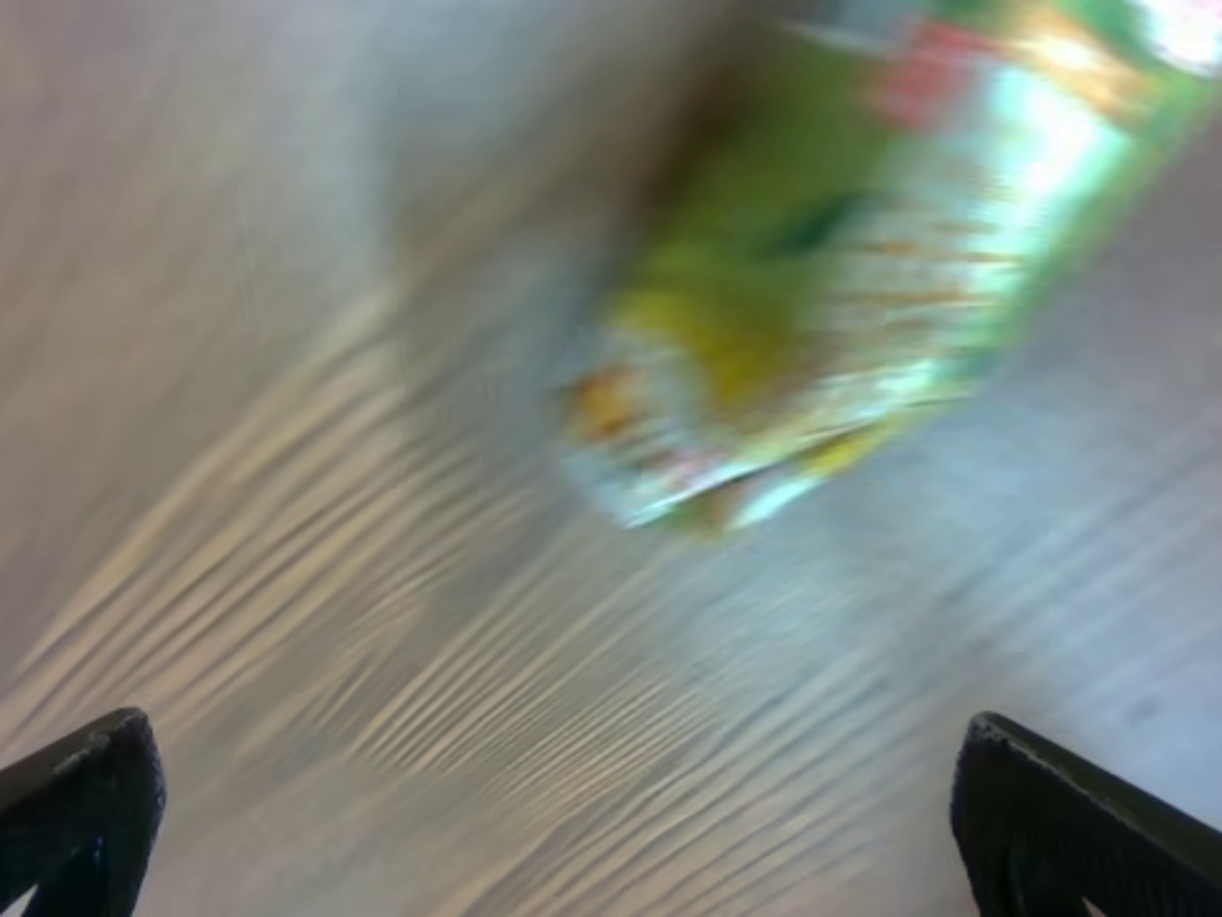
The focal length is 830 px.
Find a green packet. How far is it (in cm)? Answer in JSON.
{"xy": [953, 138], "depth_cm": 12.6}
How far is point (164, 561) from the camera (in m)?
0.229
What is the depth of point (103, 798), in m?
0.083
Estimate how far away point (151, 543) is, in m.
0.226
